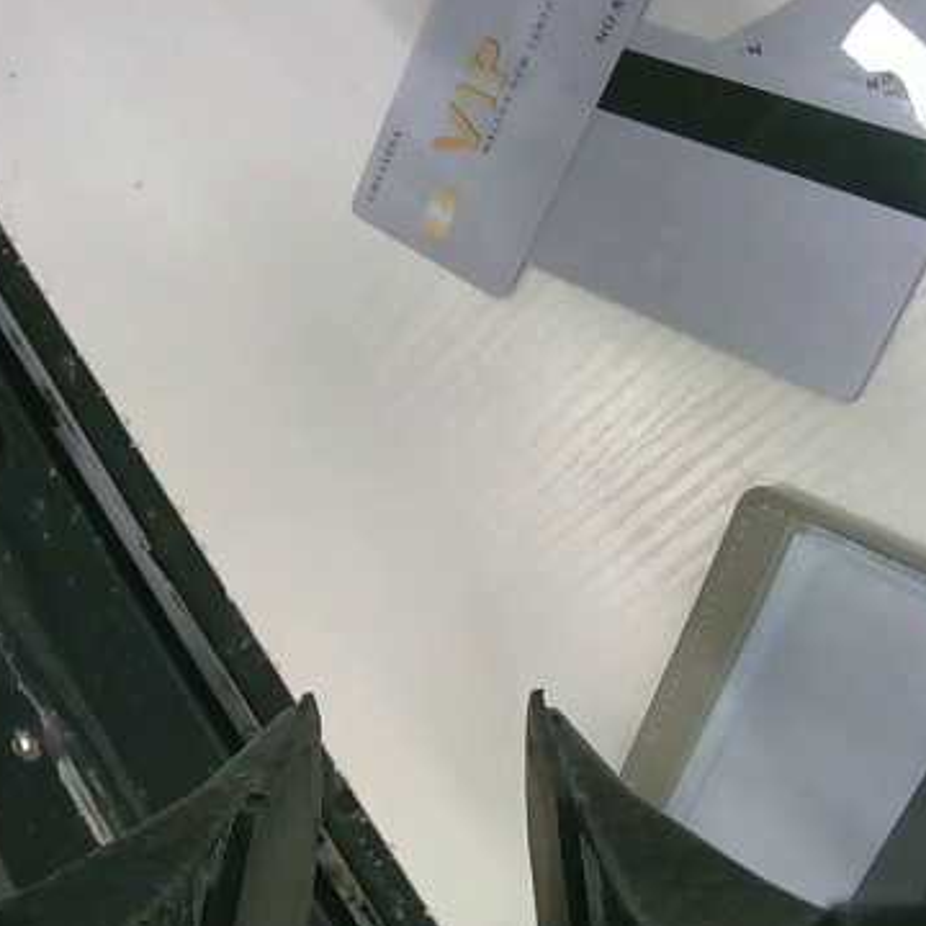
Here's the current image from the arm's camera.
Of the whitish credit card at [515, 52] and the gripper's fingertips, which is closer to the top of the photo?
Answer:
The whitish credit card at [515, 52]
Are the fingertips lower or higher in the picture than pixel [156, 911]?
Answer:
Higher
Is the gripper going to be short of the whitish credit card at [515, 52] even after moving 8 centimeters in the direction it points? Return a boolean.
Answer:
True
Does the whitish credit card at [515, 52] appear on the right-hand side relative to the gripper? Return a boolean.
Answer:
True
